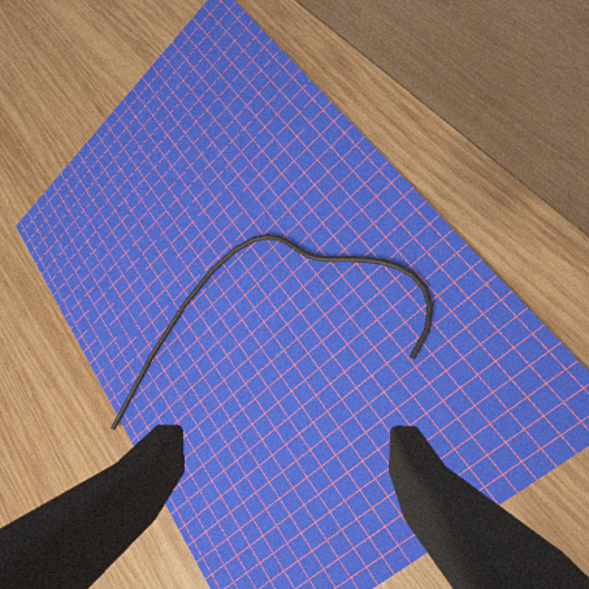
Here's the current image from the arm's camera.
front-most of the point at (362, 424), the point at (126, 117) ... The point at (362, 424)
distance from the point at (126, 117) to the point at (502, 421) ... 40.4 cm
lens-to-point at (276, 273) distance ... 33.1 cm
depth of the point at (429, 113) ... 30.2 cm
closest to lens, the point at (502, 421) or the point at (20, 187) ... The point at (502, 421)
